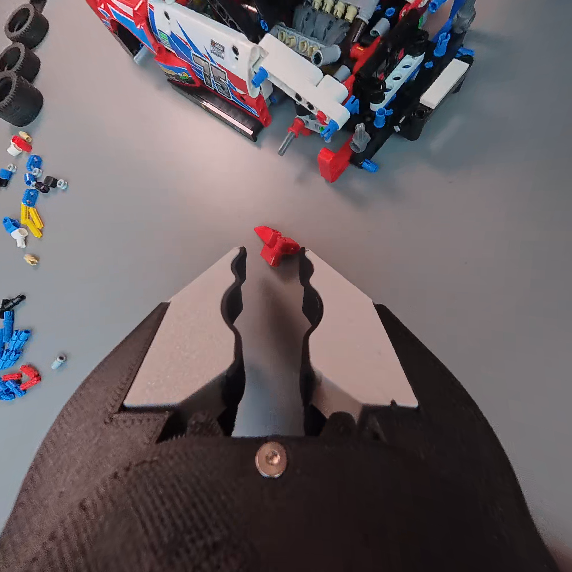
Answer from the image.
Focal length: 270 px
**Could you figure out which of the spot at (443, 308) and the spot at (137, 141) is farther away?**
The farther one is the spot at (137, 141).

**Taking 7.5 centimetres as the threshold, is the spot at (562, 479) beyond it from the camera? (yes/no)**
yes

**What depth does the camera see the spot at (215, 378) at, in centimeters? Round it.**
It's 7 centimetres away.

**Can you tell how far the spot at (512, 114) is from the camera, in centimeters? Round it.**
Roughly 14 centimetres.

